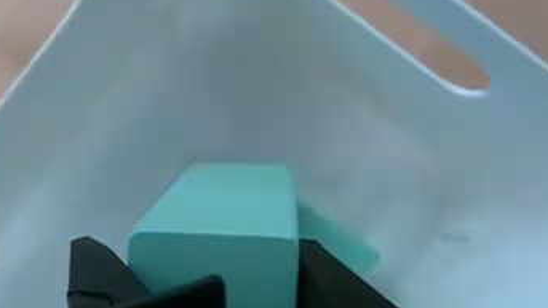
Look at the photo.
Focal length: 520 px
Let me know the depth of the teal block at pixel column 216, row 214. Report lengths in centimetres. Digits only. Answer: 10.0
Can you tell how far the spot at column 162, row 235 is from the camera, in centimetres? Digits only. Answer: 8.9
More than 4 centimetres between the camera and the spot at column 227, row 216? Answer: Yep
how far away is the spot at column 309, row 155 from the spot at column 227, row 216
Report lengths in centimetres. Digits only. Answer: 8.8
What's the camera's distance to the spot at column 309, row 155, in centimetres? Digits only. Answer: 18.4
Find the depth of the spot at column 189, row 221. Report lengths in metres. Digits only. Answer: 0.095
